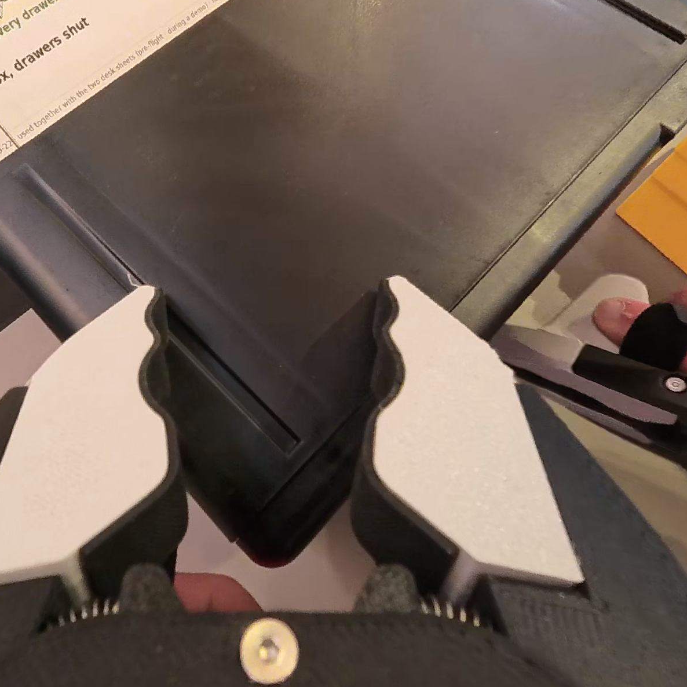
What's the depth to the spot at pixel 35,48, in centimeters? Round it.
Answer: approximately 18 centimetres
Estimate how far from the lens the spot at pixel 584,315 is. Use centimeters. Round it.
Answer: approximately 24 centimetres
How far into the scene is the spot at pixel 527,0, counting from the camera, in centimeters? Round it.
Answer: approximately 19 centimetres
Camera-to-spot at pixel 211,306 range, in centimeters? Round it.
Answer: approximately 14 centimetres
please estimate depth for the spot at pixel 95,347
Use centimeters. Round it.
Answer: approximately 9 centimetres
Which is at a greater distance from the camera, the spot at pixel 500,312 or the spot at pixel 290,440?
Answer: the spot at pixel 500,312
